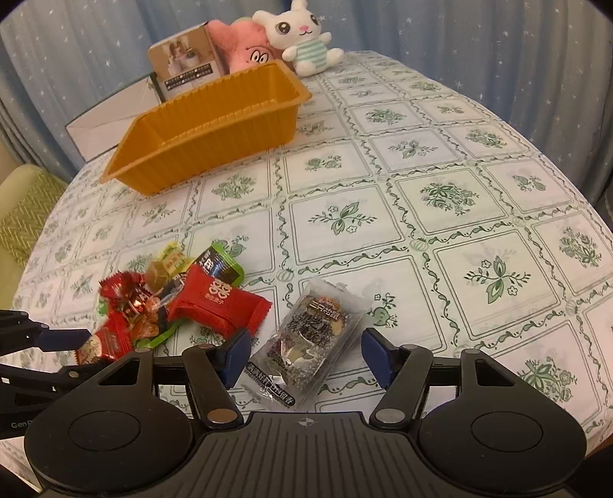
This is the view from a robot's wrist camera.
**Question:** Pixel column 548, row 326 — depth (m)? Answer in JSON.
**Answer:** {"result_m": 0.139}

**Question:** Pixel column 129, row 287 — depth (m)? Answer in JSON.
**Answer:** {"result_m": 0.207}

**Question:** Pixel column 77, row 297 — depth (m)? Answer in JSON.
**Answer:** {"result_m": 0.255}

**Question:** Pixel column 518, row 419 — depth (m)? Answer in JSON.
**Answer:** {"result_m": 0.045}

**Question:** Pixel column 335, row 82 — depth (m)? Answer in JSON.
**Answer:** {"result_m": 0.446}

